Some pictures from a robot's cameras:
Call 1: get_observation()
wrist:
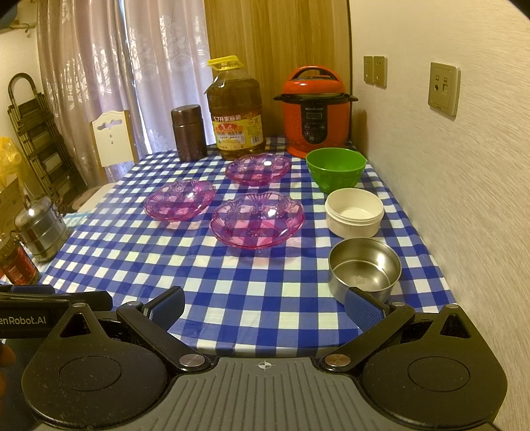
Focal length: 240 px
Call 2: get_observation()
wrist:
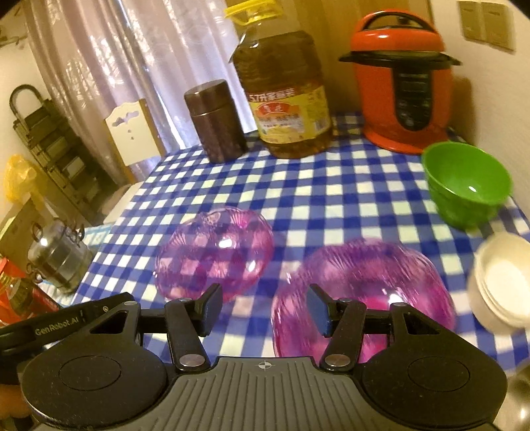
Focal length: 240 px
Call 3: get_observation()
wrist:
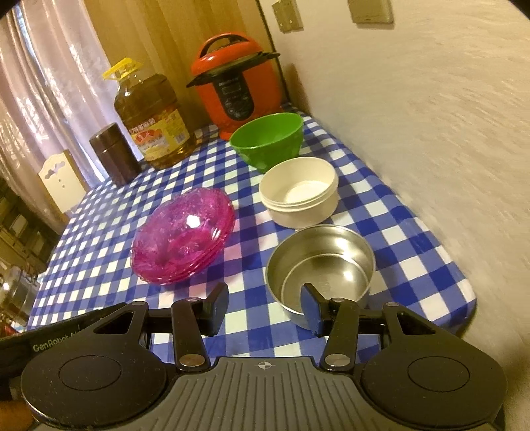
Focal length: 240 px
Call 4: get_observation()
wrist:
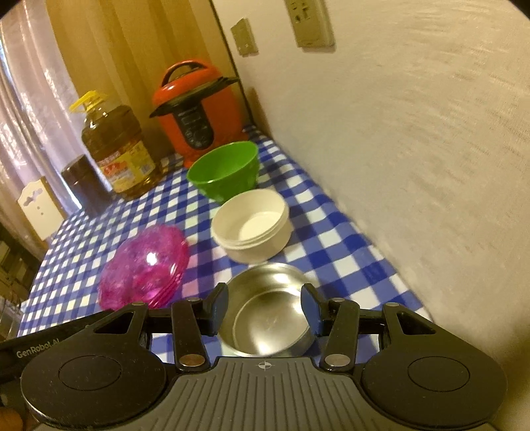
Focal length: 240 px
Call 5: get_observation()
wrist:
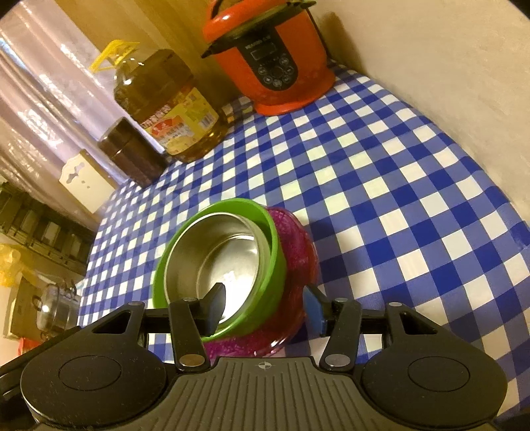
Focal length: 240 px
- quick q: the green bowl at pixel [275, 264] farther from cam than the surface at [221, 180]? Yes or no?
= no
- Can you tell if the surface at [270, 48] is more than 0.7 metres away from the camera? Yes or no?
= no
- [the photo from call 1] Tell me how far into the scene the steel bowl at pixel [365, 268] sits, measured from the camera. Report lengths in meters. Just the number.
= 0.389
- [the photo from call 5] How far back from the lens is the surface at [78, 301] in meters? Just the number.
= 0.909
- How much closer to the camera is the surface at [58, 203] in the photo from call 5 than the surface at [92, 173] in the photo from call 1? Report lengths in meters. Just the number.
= 0.272
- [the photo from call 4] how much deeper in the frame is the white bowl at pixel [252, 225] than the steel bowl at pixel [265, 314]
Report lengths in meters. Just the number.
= 0.123
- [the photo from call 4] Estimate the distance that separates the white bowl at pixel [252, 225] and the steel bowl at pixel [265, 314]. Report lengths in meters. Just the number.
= 0.168
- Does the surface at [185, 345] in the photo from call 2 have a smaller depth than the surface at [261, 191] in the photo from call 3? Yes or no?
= yes
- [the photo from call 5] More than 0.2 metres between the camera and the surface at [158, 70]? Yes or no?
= yes
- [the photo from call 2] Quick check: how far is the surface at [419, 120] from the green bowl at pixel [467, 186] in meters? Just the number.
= 0.148
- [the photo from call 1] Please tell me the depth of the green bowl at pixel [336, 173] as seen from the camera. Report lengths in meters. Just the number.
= 0.517
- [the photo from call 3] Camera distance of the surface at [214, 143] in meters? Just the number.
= 0.682
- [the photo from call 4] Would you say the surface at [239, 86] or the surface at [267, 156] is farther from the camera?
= surface at [239, 86]
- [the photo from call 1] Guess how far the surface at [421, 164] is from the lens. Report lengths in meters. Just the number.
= 0.415
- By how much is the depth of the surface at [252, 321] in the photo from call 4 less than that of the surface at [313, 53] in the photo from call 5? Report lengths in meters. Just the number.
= 0.089
